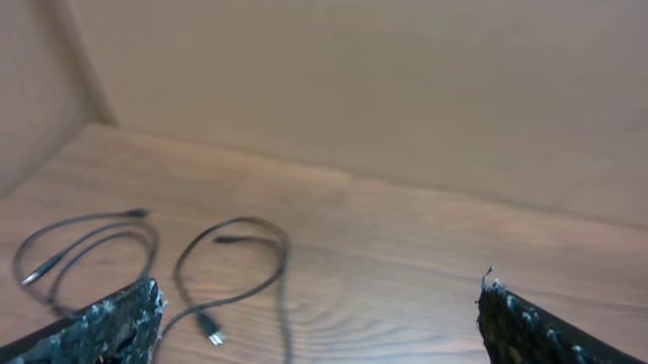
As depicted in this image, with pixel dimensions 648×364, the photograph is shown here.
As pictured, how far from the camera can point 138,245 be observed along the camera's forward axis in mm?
460

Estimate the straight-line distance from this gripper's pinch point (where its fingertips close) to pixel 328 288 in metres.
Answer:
0.36

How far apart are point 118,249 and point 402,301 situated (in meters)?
0.39

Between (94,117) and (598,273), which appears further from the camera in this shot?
(94,117)

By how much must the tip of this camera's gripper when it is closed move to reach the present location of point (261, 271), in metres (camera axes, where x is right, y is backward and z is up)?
(-0.085, -0.353, -0.087)

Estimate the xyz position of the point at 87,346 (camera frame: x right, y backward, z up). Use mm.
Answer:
(-49, -67, -33)

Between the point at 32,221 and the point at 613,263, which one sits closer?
the point at 32,221

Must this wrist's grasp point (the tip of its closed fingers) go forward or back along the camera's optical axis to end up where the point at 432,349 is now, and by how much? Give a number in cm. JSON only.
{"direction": "forward", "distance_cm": 30.1}

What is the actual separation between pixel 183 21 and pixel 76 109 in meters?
0.31

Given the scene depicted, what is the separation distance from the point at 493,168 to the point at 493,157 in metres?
0.02

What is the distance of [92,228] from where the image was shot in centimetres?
47.3

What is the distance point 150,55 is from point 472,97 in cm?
49.0

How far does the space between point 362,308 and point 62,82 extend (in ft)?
2.06

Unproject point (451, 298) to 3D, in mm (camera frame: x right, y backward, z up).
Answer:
(170, -442, -157)

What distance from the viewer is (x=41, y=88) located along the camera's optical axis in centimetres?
53.6

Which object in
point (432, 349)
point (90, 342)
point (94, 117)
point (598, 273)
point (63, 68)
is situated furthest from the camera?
point (94, 117)

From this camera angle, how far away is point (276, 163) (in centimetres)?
59.3

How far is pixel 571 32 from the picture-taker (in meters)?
0.38

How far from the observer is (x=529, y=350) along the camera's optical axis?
74mm

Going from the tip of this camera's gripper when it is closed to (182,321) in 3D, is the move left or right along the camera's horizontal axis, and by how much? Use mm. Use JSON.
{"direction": "left", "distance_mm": 171}

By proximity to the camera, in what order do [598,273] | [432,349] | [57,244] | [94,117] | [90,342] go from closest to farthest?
[90,342] → [432,349] → [57,244] → [598,273] → [94,117]

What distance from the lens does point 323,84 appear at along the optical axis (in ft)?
1.60

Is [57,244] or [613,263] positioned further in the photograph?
[613,263]

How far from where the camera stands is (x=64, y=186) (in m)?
0.52

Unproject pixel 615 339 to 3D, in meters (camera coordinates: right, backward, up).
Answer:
(0.376, -0.423, -0.203)

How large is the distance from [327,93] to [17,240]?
0.48 metres

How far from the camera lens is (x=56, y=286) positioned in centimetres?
41.1
